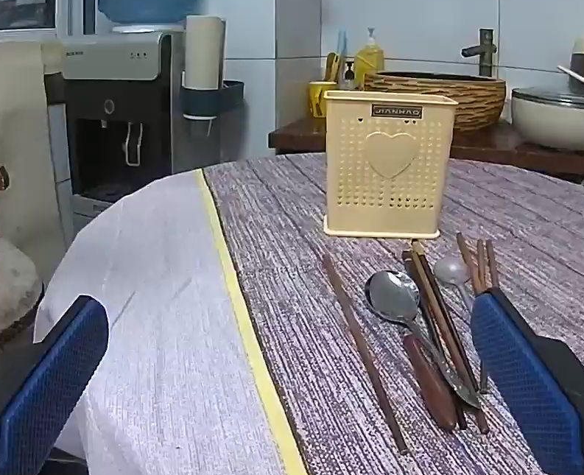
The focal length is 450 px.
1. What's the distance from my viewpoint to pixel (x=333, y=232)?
50.3 centimetres
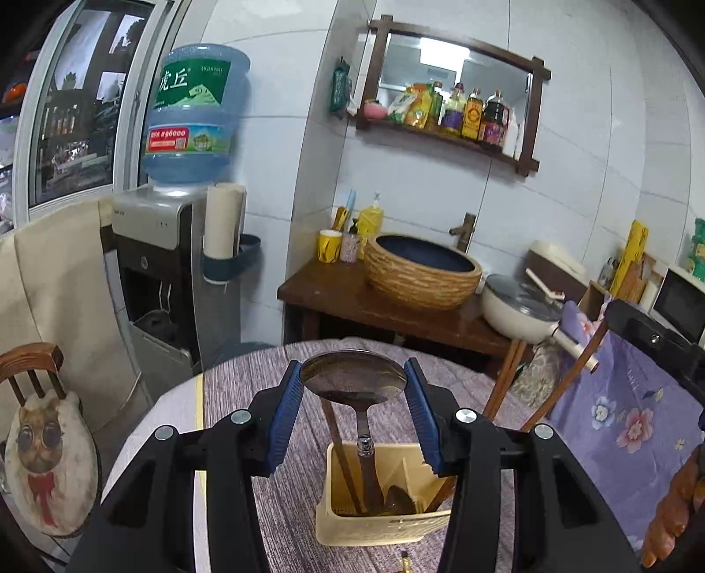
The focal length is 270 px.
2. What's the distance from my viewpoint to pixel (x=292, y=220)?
73.6 centimetres
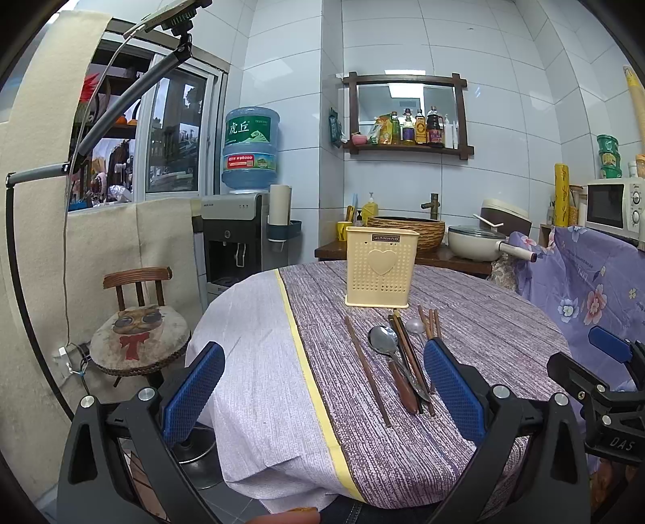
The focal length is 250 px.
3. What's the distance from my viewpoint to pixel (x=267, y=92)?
105.3 centimetres
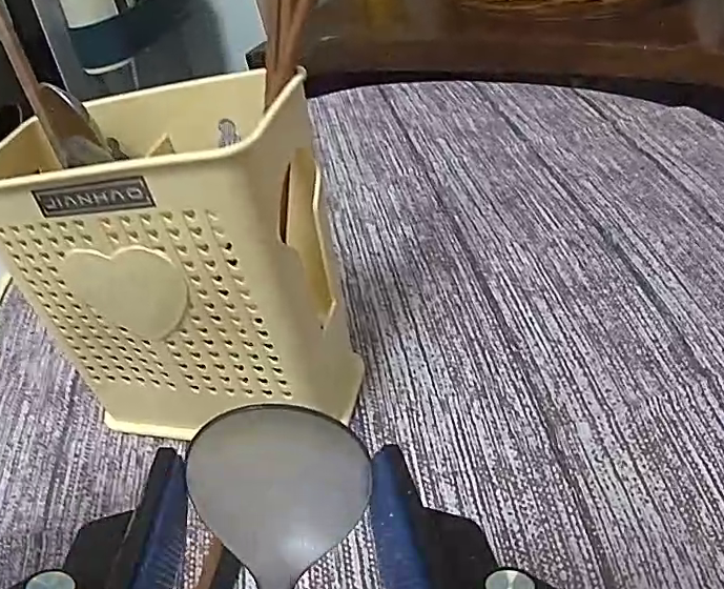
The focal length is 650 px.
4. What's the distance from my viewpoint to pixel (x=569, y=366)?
29.8 centimetres
